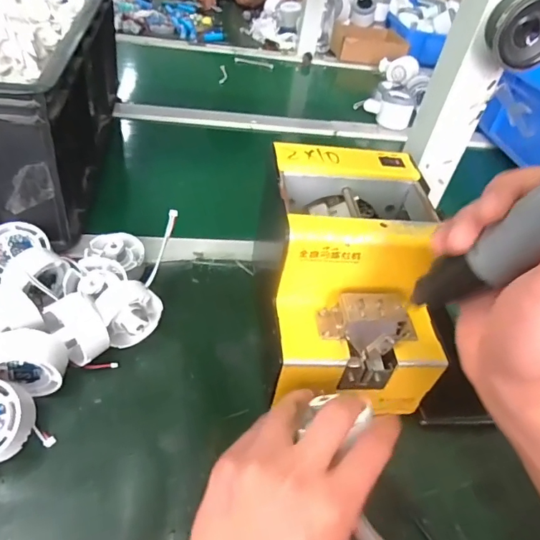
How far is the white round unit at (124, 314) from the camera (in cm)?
38.1
